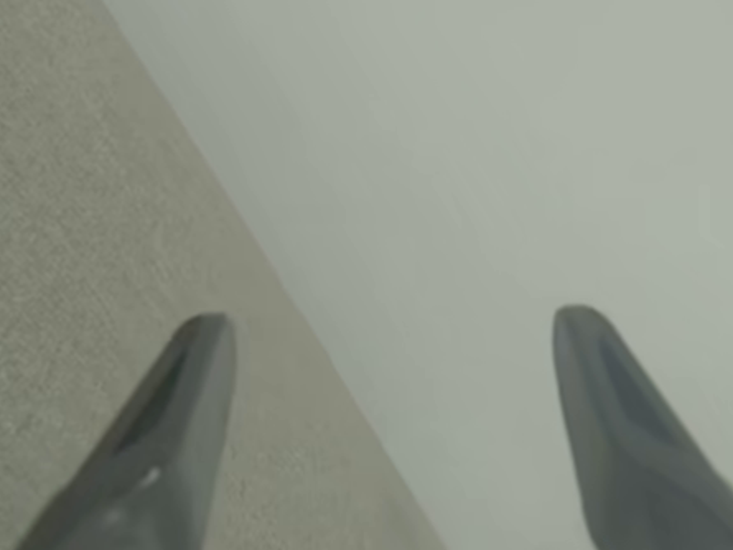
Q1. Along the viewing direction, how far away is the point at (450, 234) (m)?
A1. It's roughly 0.696 metres from the lens.

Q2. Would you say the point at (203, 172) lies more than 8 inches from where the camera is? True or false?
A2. true

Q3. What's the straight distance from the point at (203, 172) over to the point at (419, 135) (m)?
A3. I get 0.241 metres.

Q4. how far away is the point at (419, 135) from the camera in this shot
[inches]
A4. Roughly 25.4 inches from the viewpoint.

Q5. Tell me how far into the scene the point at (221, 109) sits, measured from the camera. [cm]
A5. The point at (221, 109) sits about 63.8 centimetres away.

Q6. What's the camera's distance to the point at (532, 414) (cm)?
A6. About 81.1 centimetres.

